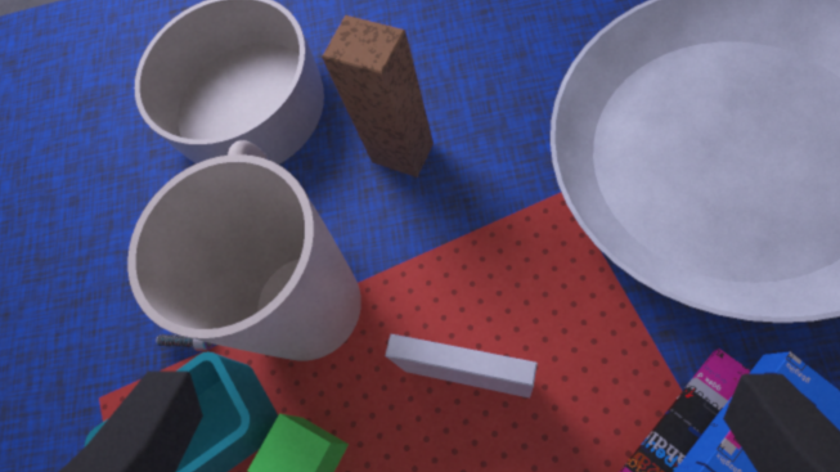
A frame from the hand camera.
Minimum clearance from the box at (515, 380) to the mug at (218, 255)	35 millimetres
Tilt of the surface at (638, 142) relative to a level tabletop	0°
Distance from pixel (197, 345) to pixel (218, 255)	71 millimetres
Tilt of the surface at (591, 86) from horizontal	36°
